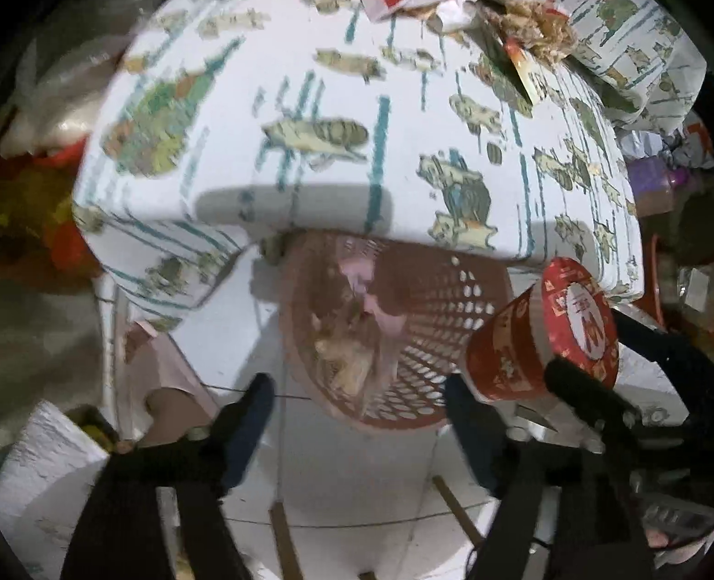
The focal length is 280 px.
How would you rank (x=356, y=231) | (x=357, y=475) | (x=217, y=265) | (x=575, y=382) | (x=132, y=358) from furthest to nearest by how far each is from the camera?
(x=357, y=475) → (x=132, y=358) → (x=217, y=265) → (x=356, y=231) → (x=575, y=382)

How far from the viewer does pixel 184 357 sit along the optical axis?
1.300 feet

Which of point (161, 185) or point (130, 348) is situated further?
point (130, 348)

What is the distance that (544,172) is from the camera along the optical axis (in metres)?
0.17

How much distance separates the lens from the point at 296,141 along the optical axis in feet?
0.41

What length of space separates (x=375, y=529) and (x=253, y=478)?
0.993 ft

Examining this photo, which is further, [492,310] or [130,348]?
[130,348]

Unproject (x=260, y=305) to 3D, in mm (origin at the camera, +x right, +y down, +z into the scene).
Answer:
(-155, 24, 435)

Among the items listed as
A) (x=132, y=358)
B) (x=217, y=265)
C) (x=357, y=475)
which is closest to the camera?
(x=217, y=265)

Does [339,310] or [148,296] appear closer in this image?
[148,296]

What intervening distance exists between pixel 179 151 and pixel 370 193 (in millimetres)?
101

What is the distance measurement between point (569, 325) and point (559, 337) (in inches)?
0.53

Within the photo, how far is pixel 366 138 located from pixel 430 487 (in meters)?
0.65

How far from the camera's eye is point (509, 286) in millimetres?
283

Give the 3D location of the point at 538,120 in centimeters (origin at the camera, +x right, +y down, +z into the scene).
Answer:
(15.8, -15.1, 17.5)

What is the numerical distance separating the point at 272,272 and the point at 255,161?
335 mm

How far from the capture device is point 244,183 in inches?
4.62

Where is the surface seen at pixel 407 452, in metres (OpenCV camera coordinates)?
(0.099, 0.319, 0.484)

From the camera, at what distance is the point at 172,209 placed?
0.11m

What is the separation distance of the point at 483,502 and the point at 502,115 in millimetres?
811

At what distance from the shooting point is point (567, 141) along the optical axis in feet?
0.61

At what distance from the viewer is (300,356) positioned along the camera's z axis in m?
0.23

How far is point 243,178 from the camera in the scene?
11.7 cm
